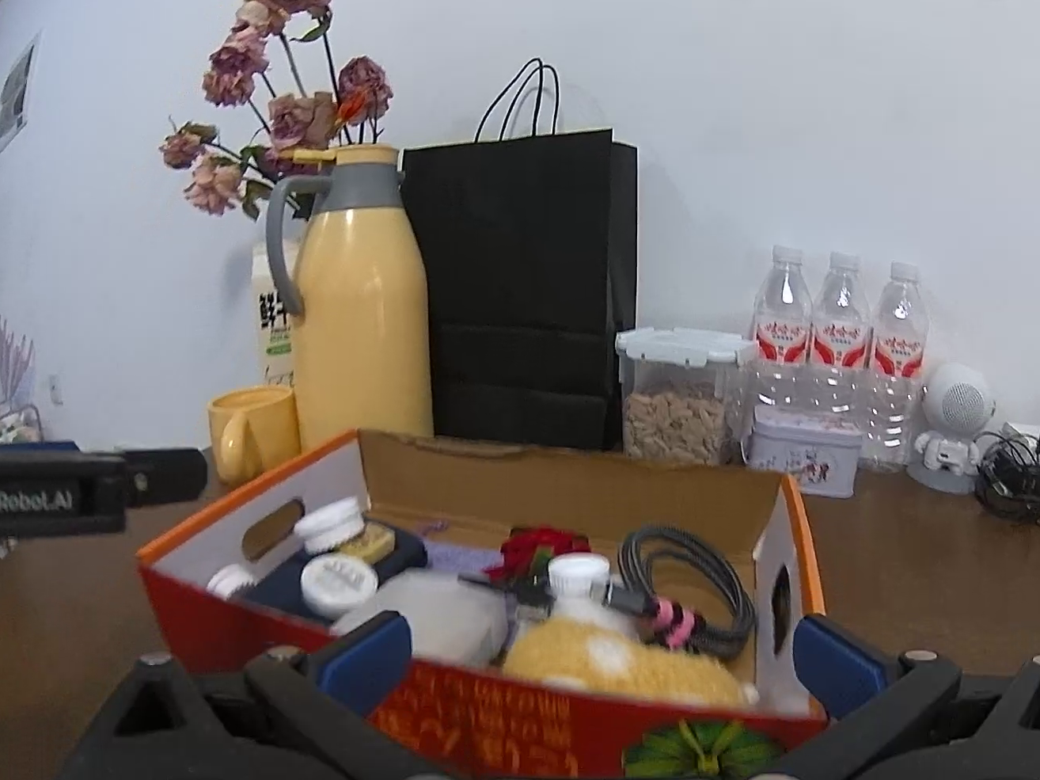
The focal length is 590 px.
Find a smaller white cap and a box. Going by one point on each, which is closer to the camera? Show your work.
Smaller white cap: at (574, 572), depth ~ 27.7 cm
Box: at (486, 723), depth ~ 20.2 cm
Depths: 20.2 < 27.7
Answer: box
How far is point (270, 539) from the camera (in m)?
0.34
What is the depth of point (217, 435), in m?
0.48
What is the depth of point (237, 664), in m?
0.23
